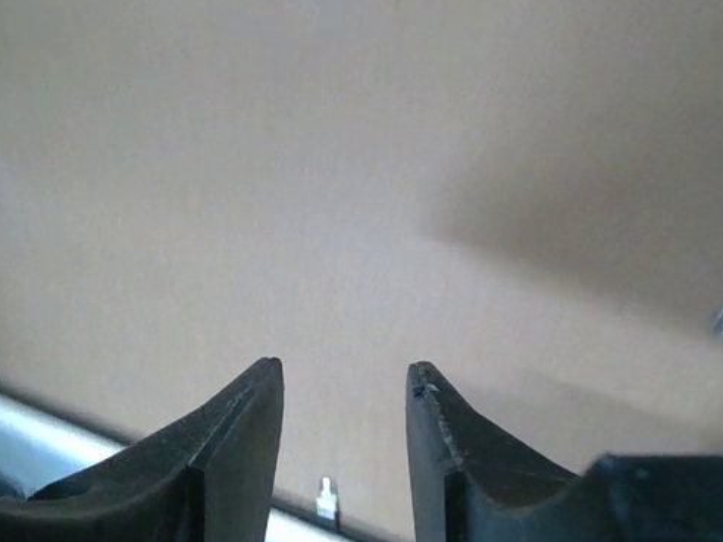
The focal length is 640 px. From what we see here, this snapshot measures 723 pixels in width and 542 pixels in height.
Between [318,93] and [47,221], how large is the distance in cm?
13.6

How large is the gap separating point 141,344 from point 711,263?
21.3 centimetres

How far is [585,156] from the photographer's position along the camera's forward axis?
0.177 meters

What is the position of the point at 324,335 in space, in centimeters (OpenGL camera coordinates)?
(-1.4, -2.3, -23.1)

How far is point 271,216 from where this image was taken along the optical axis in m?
0.224

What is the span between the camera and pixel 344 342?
8.99 inches

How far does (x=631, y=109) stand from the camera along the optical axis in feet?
0.554

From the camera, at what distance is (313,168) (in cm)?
21.2

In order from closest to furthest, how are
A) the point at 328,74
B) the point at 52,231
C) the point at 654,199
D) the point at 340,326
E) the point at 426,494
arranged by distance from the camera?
the point at 426,494, the point at 654,199, the point at 328,74, the point at 340,326, the point at 52,231

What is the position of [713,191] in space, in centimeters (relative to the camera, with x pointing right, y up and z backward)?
(9.3, 2.1, -16.7)

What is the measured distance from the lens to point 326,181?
8.32 inches

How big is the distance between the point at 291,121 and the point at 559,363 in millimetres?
115

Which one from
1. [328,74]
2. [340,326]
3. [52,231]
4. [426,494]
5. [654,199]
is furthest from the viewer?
[52,231]

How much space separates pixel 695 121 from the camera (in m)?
0.164

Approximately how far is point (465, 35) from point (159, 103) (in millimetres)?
110

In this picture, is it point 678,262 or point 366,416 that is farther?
point 366,416

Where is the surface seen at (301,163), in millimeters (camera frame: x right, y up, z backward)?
(-20, 35, -213)

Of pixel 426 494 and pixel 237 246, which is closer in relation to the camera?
pixel 426 494

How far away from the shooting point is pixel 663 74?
16.4 centimetres

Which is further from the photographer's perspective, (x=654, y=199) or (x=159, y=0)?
(x=159, y=0)

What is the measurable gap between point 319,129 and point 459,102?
0.047 metres

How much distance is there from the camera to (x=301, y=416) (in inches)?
9.63

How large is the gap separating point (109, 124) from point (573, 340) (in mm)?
180
